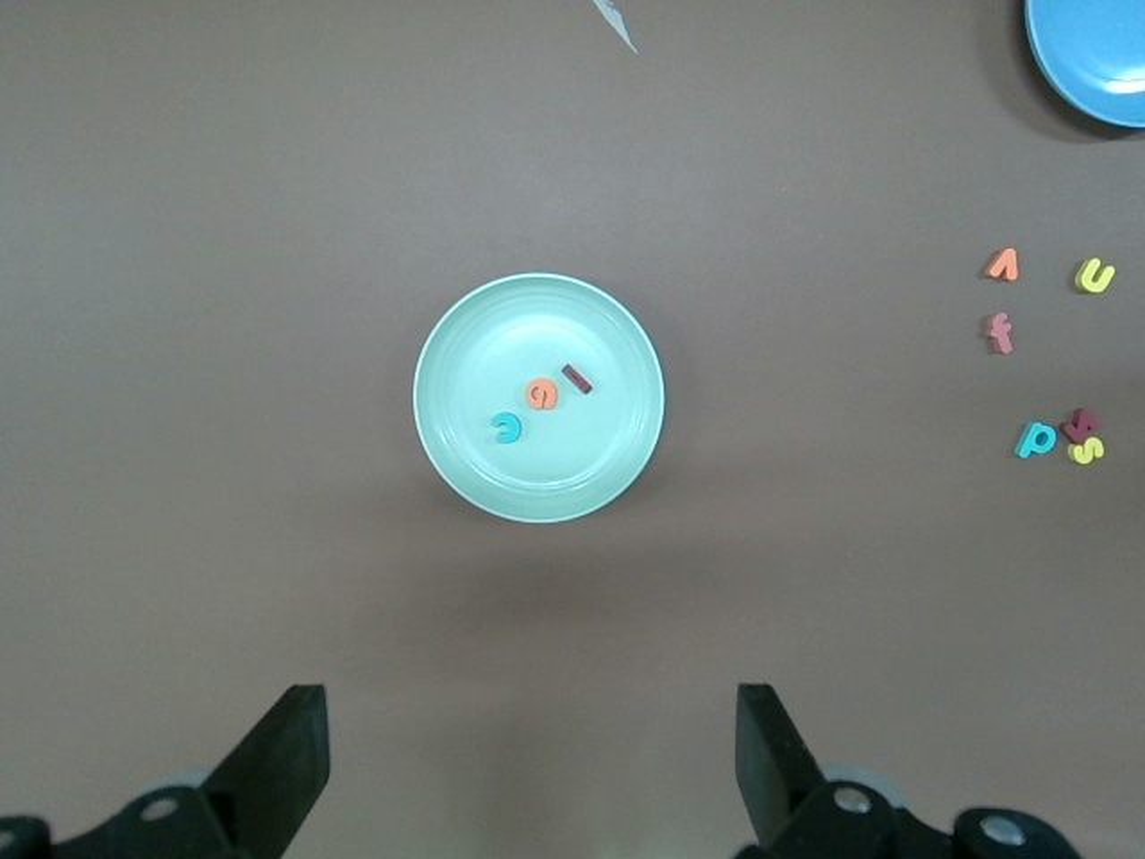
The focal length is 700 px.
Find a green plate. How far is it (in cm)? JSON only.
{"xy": [519, 330], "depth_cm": 55.7}
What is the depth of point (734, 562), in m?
0.598
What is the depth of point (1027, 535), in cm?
59.6
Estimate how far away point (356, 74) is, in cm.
53.1
